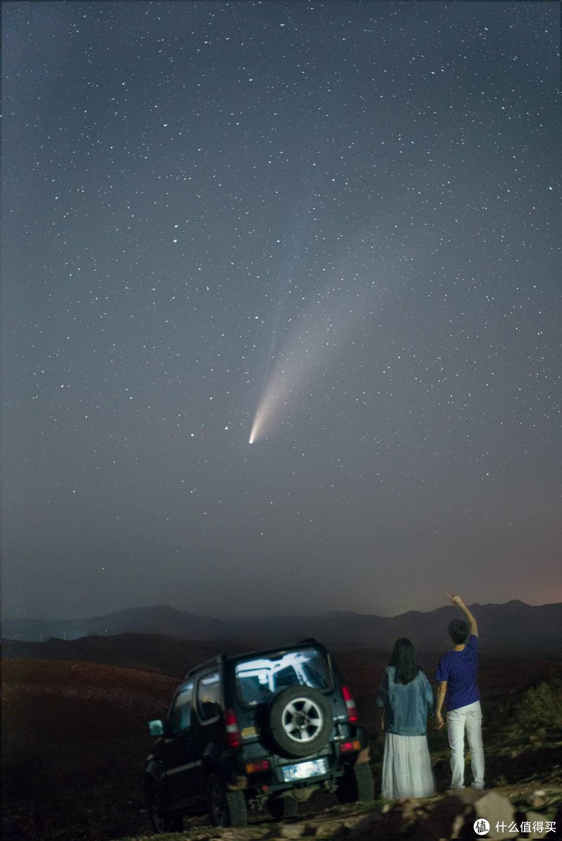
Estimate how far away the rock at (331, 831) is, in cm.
664.1
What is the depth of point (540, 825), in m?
5.551
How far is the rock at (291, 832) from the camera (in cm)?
700.0
